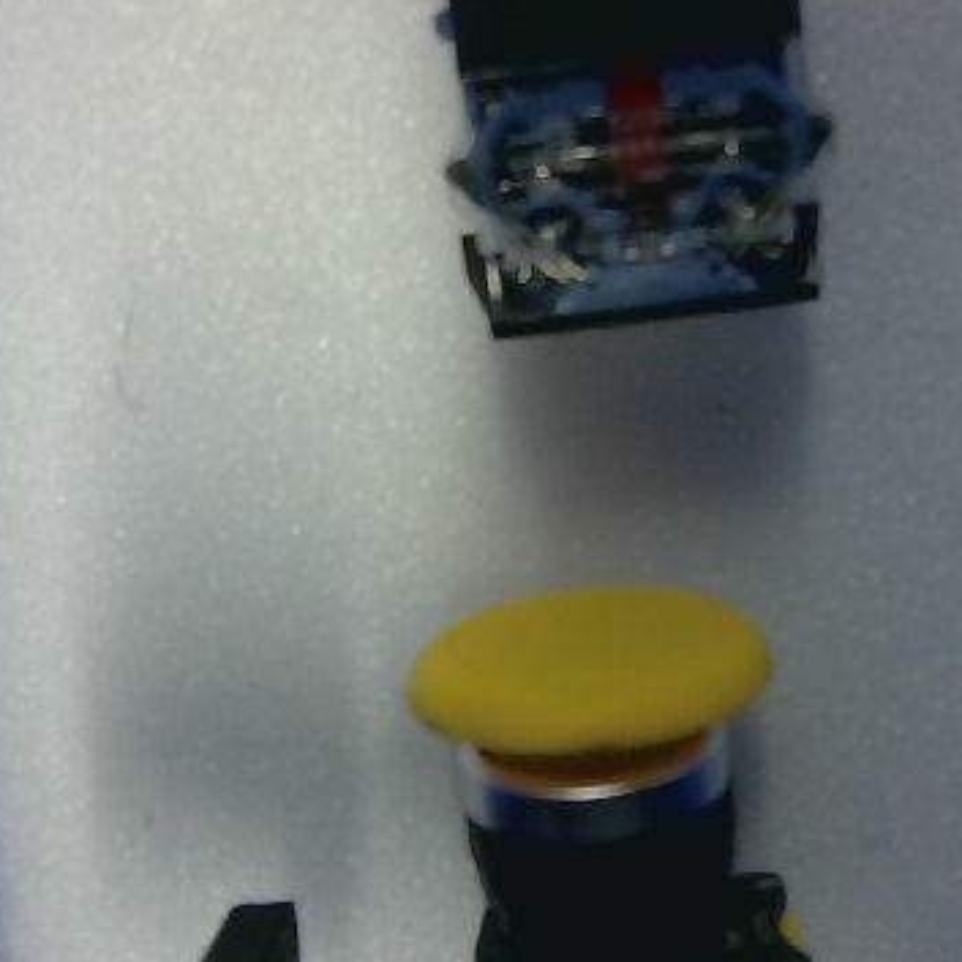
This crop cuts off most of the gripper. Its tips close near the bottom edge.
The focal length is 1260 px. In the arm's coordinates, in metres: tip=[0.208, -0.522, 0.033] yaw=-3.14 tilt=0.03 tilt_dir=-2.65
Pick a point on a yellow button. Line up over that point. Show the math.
Yellow button: at (595, 671)
Going straight down, the gripper lands at: (696, 927)
Gap right in the image ≈ -0.013 m
Gap up in the image ≈ 0.039 m
Image right, in the arm's axes = (cos(yaw), sin(yaw)) = (cos(-3.14), sin(-3.14)) = (-1.000, -0.002)
Image up, in the arm's axes = (-sin(yaw), cos(yaw)) = (0.002, -1.000)
Move = gap right · image right + gap up · image up = -0.013 · (-1.000, -0.002) + 0.039 · (0.002, -1.000) = (0.013, -0.039) m
New position = tip + move = (0.208, -0.522) + (0.013, -0.039) = (0.221, -0.561) m
Distance to move = √(0.013² + (-0.039)²) = 0.041 m
Lined up before the move (within 0.02 m)? 0.041 ≥ 0.02, so no
